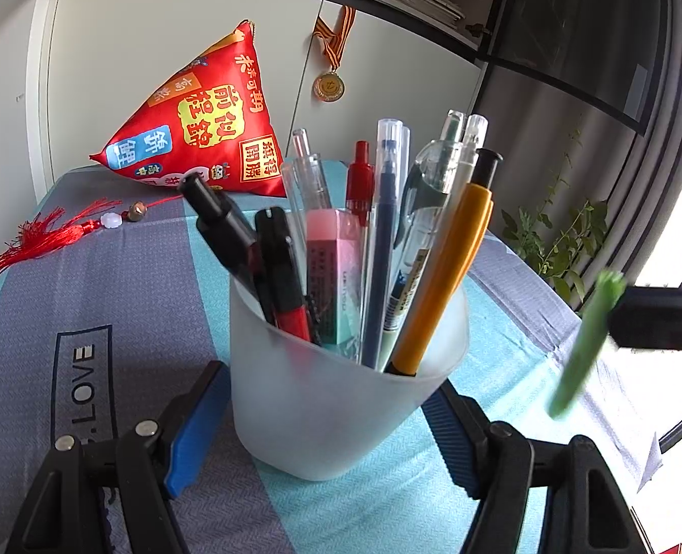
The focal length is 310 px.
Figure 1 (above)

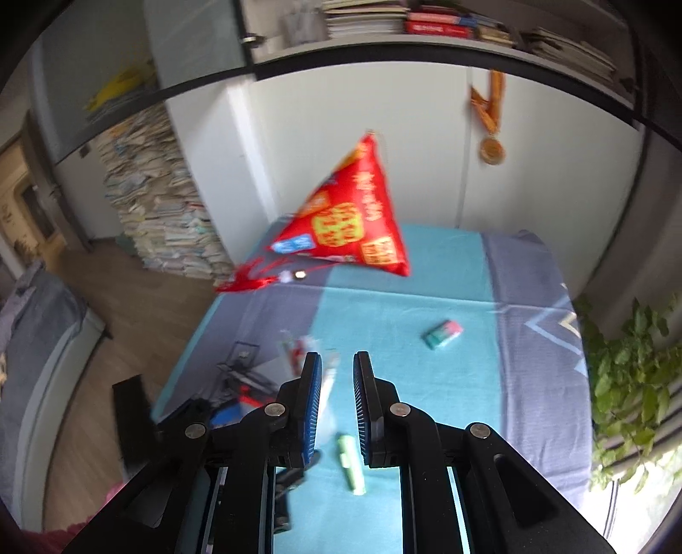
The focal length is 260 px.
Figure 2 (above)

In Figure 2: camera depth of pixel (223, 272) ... 1.145 m
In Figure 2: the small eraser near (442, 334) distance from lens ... 0.309 m
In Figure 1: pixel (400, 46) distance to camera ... 0.574 m
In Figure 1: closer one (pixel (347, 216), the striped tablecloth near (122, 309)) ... pixel (347, 216)
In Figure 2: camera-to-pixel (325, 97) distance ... 0.488 m
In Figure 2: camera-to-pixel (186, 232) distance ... 1.034 m
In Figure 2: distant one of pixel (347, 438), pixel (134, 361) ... pixel (134, 361)
